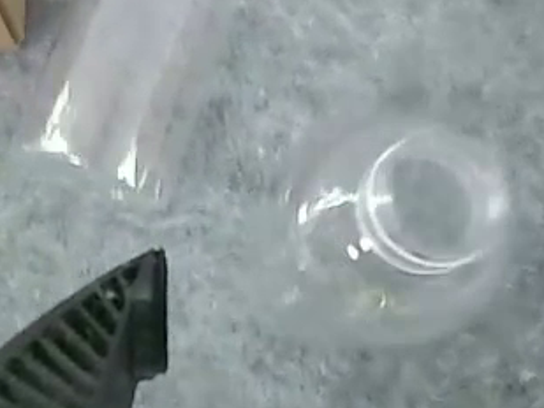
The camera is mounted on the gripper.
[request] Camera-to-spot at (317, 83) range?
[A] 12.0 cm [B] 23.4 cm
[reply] [B] 23.4 cm
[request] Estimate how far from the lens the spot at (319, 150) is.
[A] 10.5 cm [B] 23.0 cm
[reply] [B] 23.0 cm
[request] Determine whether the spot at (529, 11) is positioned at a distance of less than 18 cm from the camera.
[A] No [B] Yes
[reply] [A] No
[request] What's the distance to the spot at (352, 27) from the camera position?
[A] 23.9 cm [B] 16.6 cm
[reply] [A] 23.9 cm
